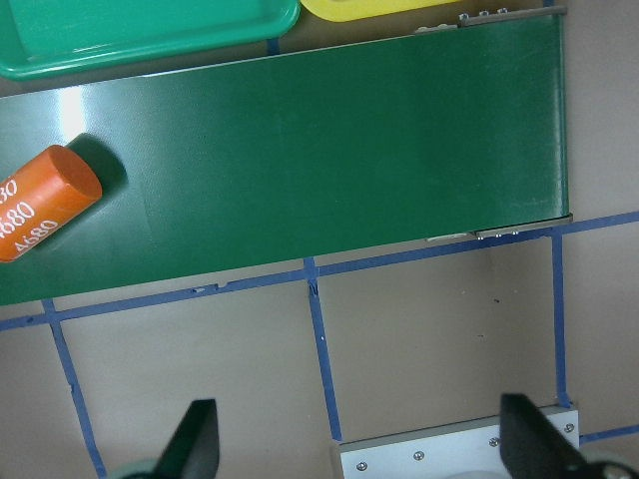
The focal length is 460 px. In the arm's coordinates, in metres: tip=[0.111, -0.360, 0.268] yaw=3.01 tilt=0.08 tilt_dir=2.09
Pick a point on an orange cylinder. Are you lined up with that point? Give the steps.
Orange cylinder: at (56, 185)
Going straight down, the gripper lands at: (319, 250)
Offset right in the picture ≈ -0.181 m
Offset up in the picture ≈ 0.071 m
Picture right, in the arm's axes = (cos(yaw), sin(yaw)) = (cos(3.01), sin(3.01)) = (-0.991, 0.131)
Picture up, in the arm's axes = (-sin(yaw), cos(yaw)) = (-0.131, -0.991)
Move = offset right · picture right + offset up · picture up = -0.181 · (-0.991, 0.131) + 0.071 · (-0.131, -0.991) = (0.170, -0.094) m
Target = tip + move = (0.111, -0.360) + (0.170, -0.094) = (0.281, -0.454) m
Length of the move = √(0.170² + (-0.094)²) = 0.194 m
Lined up (within 0.02 m)? 0.194 ≥ 0.02, so no
